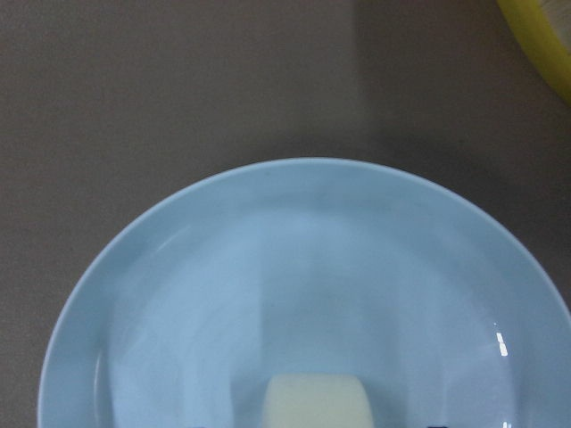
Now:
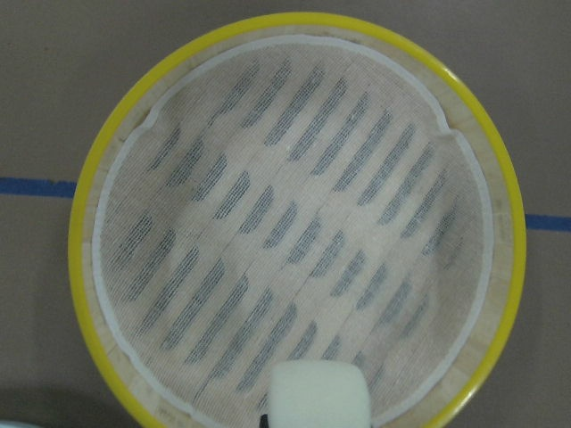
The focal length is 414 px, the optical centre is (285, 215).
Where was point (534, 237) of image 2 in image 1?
out of view
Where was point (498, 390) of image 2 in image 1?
out of view
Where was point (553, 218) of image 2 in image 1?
out of view
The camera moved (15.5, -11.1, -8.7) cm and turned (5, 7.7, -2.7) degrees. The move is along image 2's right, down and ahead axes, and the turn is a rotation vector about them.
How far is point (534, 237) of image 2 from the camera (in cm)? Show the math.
Same point in image 1: out of view, so can't triangulate
Depth by eye ≈ 27.6 cm
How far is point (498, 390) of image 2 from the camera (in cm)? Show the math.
Same point in image 1: out of view, so can't triangulate
Depth by eye ≈ 27.4 cm
